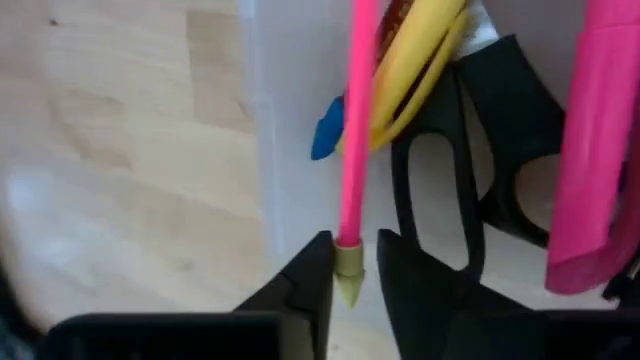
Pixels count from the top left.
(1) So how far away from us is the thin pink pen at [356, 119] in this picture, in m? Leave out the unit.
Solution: 0.079
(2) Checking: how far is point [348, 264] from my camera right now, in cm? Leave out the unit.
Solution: 9.1
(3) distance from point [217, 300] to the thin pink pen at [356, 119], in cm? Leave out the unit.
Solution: 15.3
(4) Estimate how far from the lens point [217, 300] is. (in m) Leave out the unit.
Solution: 0.187
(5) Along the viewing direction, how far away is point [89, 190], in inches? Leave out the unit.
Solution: 7.9
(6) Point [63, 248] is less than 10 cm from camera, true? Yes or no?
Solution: No
